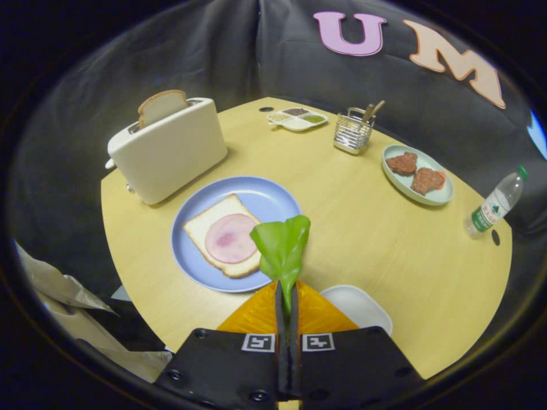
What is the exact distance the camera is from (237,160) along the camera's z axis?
41.9cm

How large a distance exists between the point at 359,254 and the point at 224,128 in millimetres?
549

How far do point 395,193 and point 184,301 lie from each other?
44.7 centimetres

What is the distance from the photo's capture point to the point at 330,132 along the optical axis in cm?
48.8

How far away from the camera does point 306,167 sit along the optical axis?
1.294 feet

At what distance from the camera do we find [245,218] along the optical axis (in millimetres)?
273

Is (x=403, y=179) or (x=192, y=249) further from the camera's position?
(x=403, y=179)

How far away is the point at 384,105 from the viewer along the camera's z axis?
494mm

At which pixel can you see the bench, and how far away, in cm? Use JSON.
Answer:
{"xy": [376, 239], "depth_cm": 27.3}

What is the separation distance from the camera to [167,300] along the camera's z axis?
0.219 metres

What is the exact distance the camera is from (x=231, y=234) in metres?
0.257

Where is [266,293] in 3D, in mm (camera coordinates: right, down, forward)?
(-6, 73, 121)

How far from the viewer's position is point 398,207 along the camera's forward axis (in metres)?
0.311

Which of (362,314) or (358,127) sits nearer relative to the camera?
(362,314)

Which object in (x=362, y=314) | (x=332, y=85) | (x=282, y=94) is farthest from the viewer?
(x=282, y=94)

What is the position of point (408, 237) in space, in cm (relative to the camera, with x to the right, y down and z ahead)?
(24.2, 6.5, 26.8)

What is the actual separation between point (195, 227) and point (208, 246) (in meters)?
0.044

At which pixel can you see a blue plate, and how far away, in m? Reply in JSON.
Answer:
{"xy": [268, 196], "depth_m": 0.320}

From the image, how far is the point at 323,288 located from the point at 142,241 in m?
0.336
